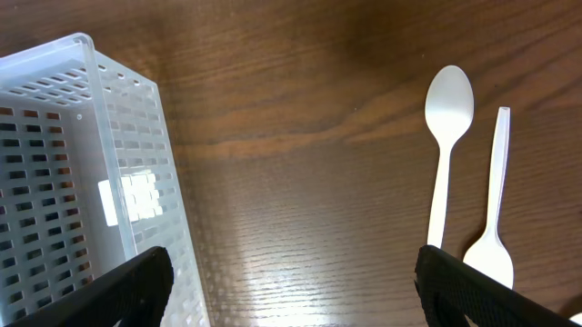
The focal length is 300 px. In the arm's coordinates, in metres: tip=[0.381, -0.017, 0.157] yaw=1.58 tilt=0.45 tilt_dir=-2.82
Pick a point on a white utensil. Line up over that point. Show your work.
White utensil: at (487, 258)
Going straight down, the gripper lands at: (317, 202)
Offset right in the image: about 0.137 m
Offset up in the image: about -0.041 m
Image right, in the arm's axes = (cos(yaw), sin(yaw)) = (cos(1.58), sin(1.58)) = (-0.009, 1.000)
Image up, in the arm's axes = (-sin(yaw), cos(yaw)) = (-1.000, -0.009)
Move = offset right * image right + offset up * image up = 0.137 * (-0.009, 1.000) + (-0.041) * (-1.000, -0.009) = (0.040, 0.137) m
Target = tip + move = (0.381, -0.017) + (0.040, 0.137) = (0.421, 0.120) m
Length of the move = sqrt(0.040^2 + 0.137^2) = 0.143 m
Lined up before moving (within 0.02 m)? 0.143 >= 0.02, so no
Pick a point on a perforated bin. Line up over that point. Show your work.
Perforated bin: at (92, 204)
Going straight down, the gripper lands at: (317, 202)
Offset right in the image: about -0.223 m
Offset up in the image: about -0.008 m
Image right, in the arm's axes = (cos(yaw), sin(yaw)) = (cos(1.58), sin(1.58)) = (-0.009, 1.000)
Image up, in the arm's axes = (-sin(yaw), cos(yaw)) = (-1.000, -0.009)
Move = offset right * image right + offset up * image up = -0.223 * (-0.009, 1.000) + (-0.008) * (-1.000, -0.009) = (0.010, -0.223) m
Target = tip + move = (0.381, -0.017) + (0.010, -0.223) = (0.391, -0.240) m
Length of the move = sqrt(0.010^2 + (-0.223)^2) = 0.223 m
Lined up before moving (within 0.02 m)? 0.223 >= 0.02, so no
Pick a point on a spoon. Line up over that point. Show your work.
Spoon: at (449, 96)
Going straight down, the gripper lands at: (317, 202)
Offset right in the image: about 0.107 m
Offset up in the image: about 0.089 m
Image right, in the arm's axes = (cos(yaw), sin(yaw)) = (cos(1.58), sin(1.58)) = (-0.009, 1.000)
Image up, in the arm's axes = (-sin(yaw), cos(yaw)) = (-1.000, -0.009)
Move = offset right * image right + offset up * image up = 0.107 * (-0.009, 1.000) + 0.089 * (-1.000, -0.009) = (-0.090, 0.106) m
Target = tip + move = (0.381, -0.017) + (-0.090, 0.106) = (0.291, 0.089) m
Length of the move = sqrt((-0.090)^2 + 0.106^2) = 0.139 m
Lined up before moving (within 0.02 m)? 0.139 >= 0.02, so no
